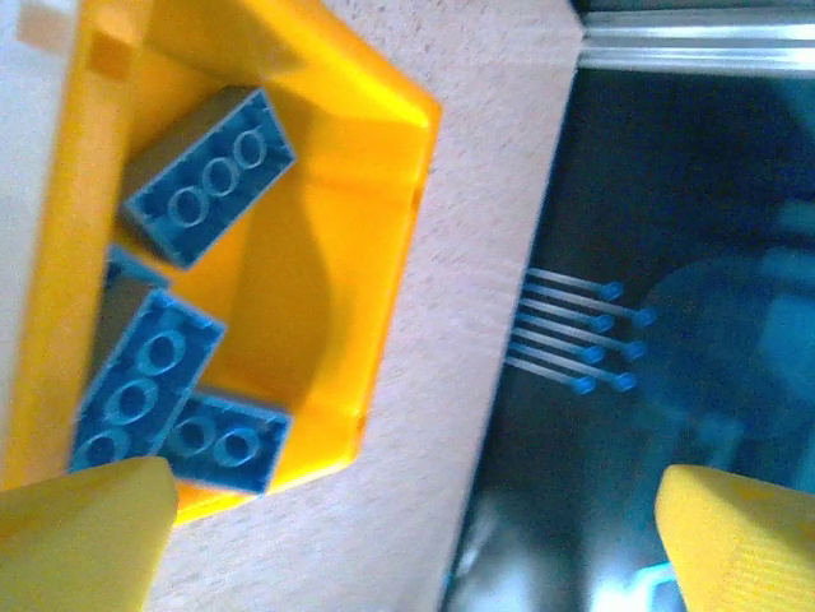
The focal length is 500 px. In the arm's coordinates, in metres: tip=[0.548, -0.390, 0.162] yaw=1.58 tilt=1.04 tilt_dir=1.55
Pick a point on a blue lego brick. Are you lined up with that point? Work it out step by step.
Blue lego brick: at (191, 185)
Where the gripper would land if lowered vertically: (119, 344)
Offset right in the image ≈ 0.047 m
Offset up in the image ≈ 0.032 m
Image right, in the arm's axes = (cos(yaw), sin(yaw)) = (cos(1.58), sin(1.58)) = (-0.009, 1.000)
Image up, in the arm's axes = (-sin(yaw), cos(yaw)) = (-1.000, -0.009)
Move = offset right × image right + offset up × image up = 0.047 × (-0.009, 1.000) + 0.032 × (-1.000, -0.009) = (-0.032, 0.047) m
Target = tip + move = (0.548, -0.390) + (-0.032, 0.047) = (0.516, -0.343) m
Distance to move = √((-0.032)² + 0.047²) = 0.057 m
Lined up (within 0.02 m)? 0.057 ≥ 0.02, so no
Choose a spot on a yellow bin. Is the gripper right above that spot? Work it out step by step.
Yellow bin: at (301, 277)
Where the gripper would land if lowered vertically: (119, 344)
Offset right in the image ≈ 0.075 m
Offset up in the image ≈ -0.011 m (measured in the arm's xy plane; from this camera angle, the point appears above the landing spot)
Image right, in the arm's axes = (cos(yaw), sin(yaw)) = (cos(1.58), sin(1.58)) = (-0.009, 1.000)
Image up, in the arm's axes = (-sin(yaw), cos(yaw)) = (-1.000, -0.009)
Move = offset right × image right + offset up × image up = 0.075 × (-0.009, 1.000) + (-0.011) × (-1.000, -0.009) = (0.010, 0.075) m
Target = tip + move = (0.548, -0.390) + (0.010, 0.075) = (0.558, -0.315) m
Distance to move = √(0.010² + 0.075²) = 0.076 m
Lined up (within 0.02 m)? 0.076 ≥ 0.02, so no
